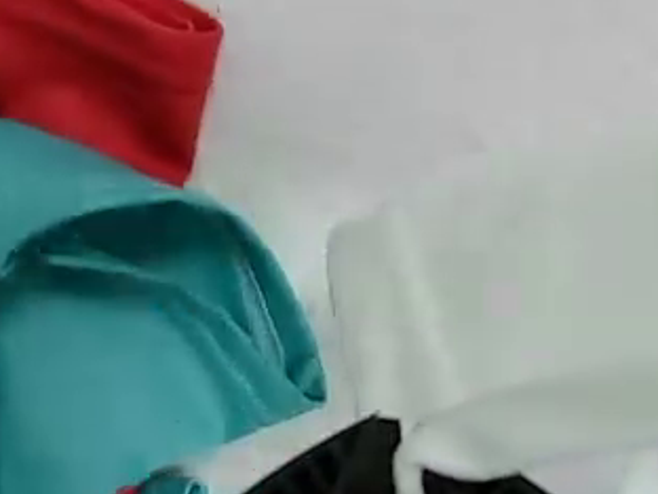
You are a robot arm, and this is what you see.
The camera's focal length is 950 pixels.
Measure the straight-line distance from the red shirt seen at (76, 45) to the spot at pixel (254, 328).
approx 8.0 cm
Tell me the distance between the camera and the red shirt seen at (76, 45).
24.1 cm.
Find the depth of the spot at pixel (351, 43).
Its depth is about 24.5 cm.
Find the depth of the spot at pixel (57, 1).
The camera is 23.5 cm from the spot at pixel (57, 1).
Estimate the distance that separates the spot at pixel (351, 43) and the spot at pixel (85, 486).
About 12.9 cm.
